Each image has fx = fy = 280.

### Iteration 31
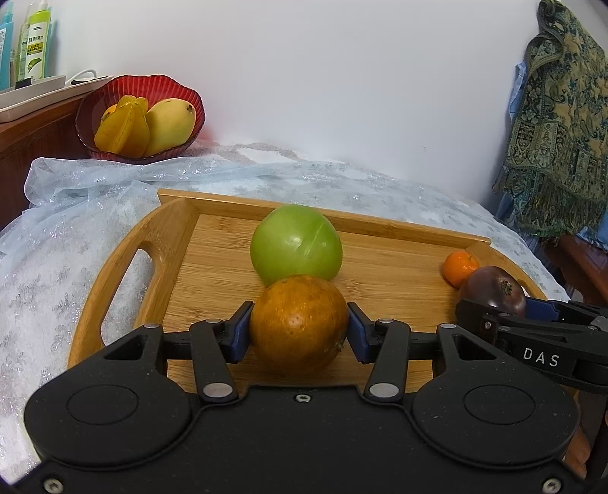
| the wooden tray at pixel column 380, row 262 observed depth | 25.1 cm |
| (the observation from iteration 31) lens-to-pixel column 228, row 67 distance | 46.6 cm |

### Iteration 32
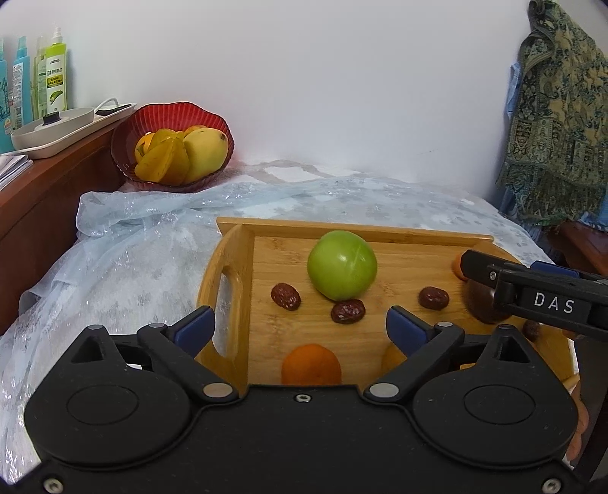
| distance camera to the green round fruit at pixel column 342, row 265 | 22.4 cm |
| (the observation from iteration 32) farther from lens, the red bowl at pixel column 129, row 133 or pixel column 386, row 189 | pixel column 386, row 189 |
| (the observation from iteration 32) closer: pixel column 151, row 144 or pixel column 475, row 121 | pixel column 151, row 144 |
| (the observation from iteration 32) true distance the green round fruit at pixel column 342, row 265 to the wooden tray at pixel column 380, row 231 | 12.7 cm |
